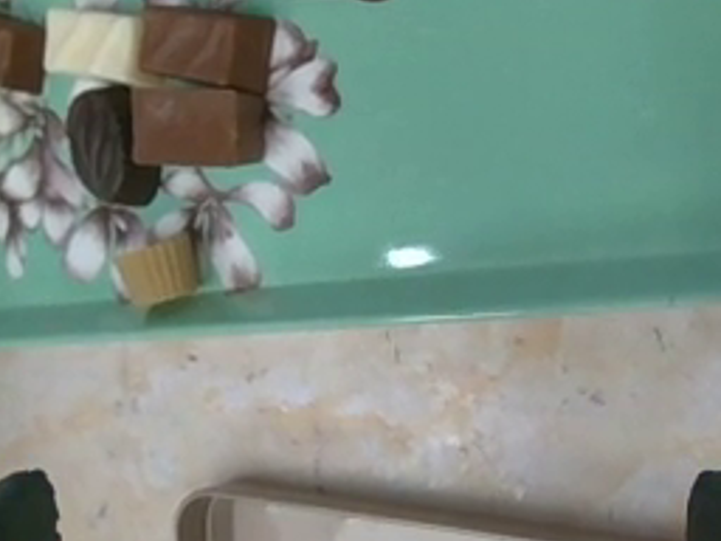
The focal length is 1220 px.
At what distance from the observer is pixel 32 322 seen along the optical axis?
38.9 centimetres

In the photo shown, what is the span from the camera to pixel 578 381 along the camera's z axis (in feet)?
0.982

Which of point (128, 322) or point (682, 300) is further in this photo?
point (128, 322)

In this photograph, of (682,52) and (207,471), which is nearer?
(682,52)

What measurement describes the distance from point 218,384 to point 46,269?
2.89 inches

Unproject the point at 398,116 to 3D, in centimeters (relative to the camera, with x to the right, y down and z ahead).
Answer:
(1.0, -3.9, 31.8)

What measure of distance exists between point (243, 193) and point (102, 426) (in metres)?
0.095

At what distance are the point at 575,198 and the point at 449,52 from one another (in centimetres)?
5.0

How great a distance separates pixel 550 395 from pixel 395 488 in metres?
0.054

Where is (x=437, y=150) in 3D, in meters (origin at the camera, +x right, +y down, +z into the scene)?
(0.020, -0.030, 0.312)

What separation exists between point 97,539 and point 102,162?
123 millimetres

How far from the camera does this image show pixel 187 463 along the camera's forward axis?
369 mm

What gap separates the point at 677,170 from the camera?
280mm

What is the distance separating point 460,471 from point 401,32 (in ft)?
0.377

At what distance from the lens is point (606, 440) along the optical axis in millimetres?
296

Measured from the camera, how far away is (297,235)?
0.338 meters

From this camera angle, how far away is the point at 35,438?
15.90 inches

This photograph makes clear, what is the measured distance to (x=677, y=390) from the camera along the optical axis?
0.286m

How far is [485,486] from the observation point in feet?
1.031

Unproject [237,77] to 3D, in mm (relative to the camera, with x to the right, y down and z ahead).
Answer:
(-33, -51, 331)
